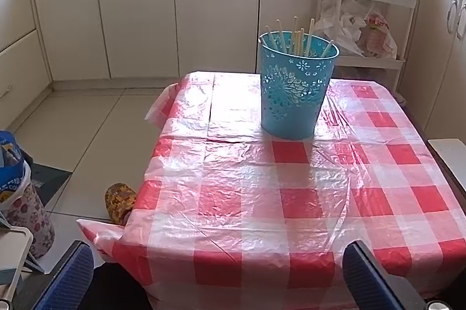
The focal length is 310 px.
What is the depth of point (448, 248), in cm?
32.6
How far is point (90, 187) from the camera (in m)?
1.04
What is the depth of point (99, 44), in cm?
139.8
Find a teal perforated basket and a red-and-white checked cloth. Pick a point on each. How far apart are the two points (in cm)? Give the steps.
Teal perforated basket: pixel (295, 83), depth ≈ 45.2 cm
Red-and-white checked cloth: pixel (242, 223), depth ≈ 38.4 cm
Difference in the image plane ≈ 21.5 cm
Depth difference = 45.2 − 38.4 = 6.8 cm
Straight-line distance = √(difference in the image plane² + depth difference²) = √(21.5² + 6.8²) = 22.5 cm
